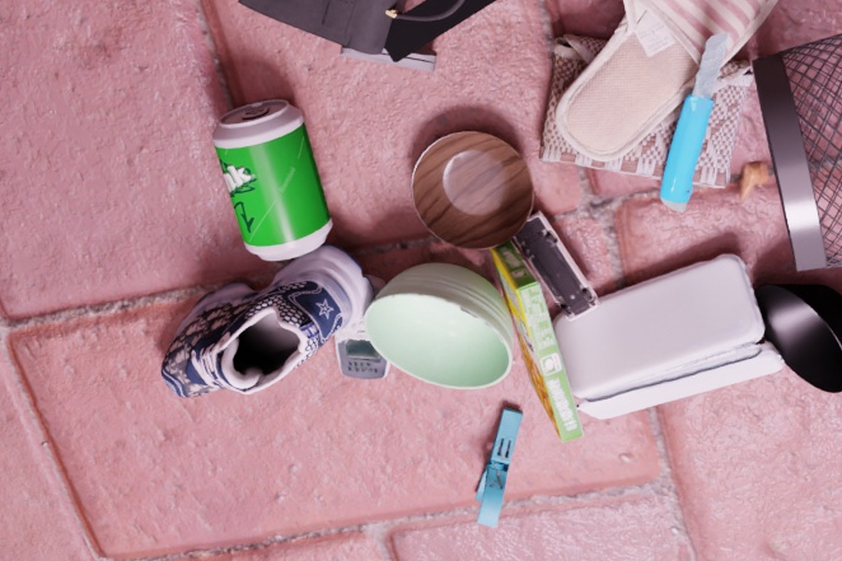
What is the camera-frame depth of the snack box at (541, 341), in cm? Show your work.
Edge pixels: (506, 242), (572, 439)
Real size across the line of sight ≈ 20.2 cm
Size in the image = √((572 − 506)² + (439 − 242)²) = 208 px
Focal length ≈ 1170 px
Distance = focal length × real size / size in the image = 1170 × 20.2 / 208 = 113.6 cm
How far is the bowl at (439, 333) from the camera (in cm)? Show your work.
Edge pixels: (364, 325), (513, 325)
Real size across the line of sight ≈ 14.7 cm
Size in the image = 513 − 364 = 149 px
Distance = focal length × real size / size in the image = 1170 × 14.7 / 149 = 115.4 cm
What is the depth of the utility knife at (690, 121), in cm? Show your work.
Edge pixels: (715, 33), (671, 208)
Real size across the line of sight ≈ 15.9 cm
Size in the image = √((715 − 671)² + (208 − 33)²) = 180 px
Distance = focal length × real size / size in the image = 1170 × 15.9 / 180 = 103.3 cm
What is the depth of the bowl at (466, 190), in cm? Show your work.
Edge pixels: (412, 190), (534, 190)
Real size across the line of sight ≈ 11.8 cm
Size in the image = 534 − 412 = 122 px
Distance = focal length × real size / size in the image = 1170 × 11.8 / 122 = 113.2 cm
